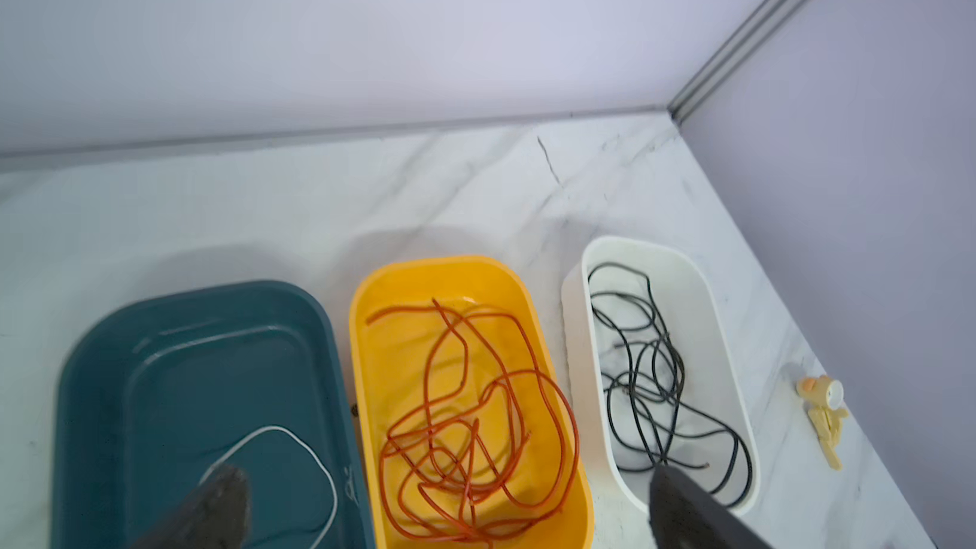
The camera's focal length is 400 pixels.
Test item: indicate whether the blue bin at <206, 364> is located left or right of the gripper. Left
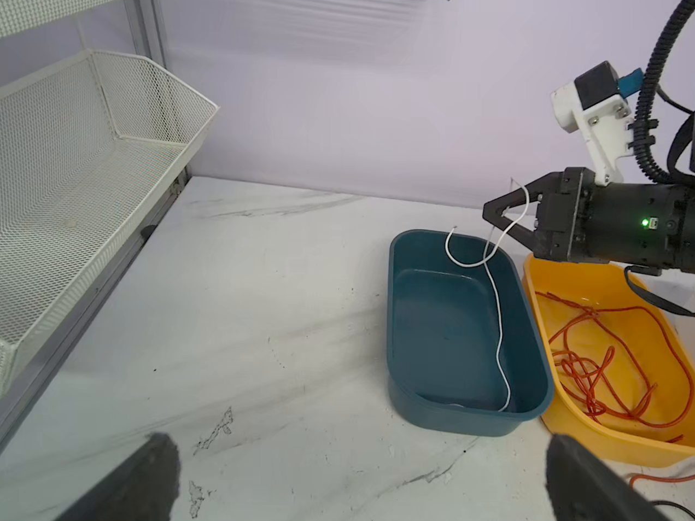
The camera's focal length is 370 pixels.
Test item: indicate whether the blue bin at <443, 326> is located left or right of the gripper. Right
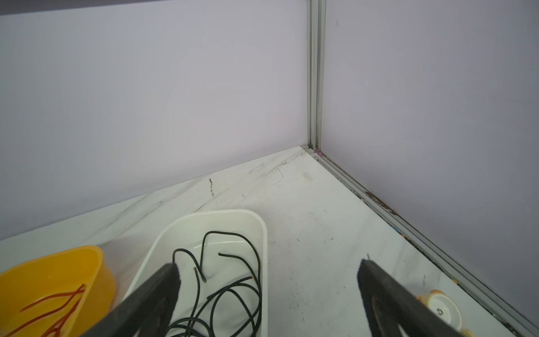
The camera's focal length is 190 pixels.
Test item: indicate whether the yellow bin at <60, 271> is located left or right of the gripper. Left
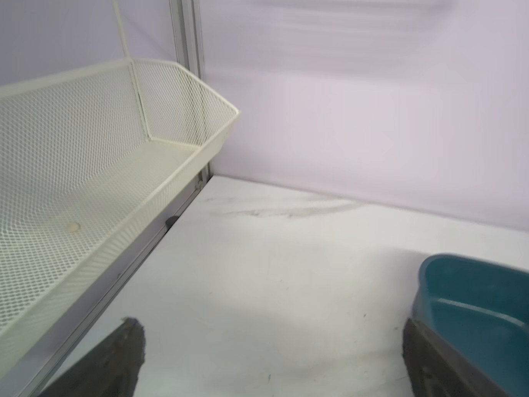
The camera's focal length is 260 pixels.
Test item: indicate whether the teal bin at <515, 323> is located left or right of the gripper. Right
